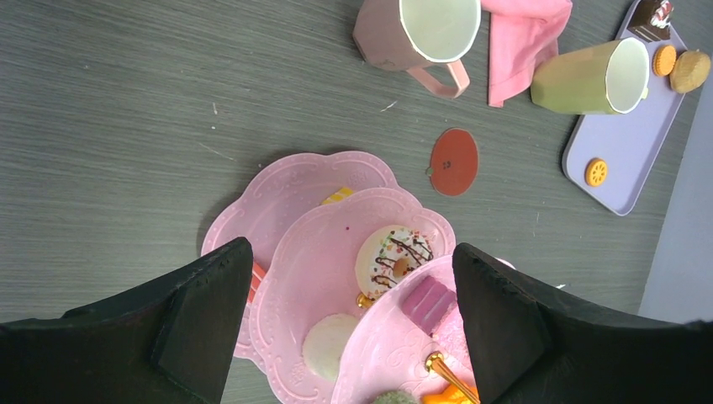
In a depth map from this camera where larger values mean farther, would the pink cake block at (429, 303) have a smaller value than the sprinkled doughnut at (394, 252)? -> Yes
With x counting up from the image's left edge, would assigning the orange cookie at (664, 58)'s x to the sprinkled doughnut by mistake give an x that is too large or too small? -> Too large
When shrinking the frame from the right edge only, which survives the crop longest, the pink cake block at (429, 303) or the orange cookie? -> The pink cake block
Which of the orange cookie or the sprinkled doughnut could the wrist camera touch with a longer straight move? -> The orange cookie
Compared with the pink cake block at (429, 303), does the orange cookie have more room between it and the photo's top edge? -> No
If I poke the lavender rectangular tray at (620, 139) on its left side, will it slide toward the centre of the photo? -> No
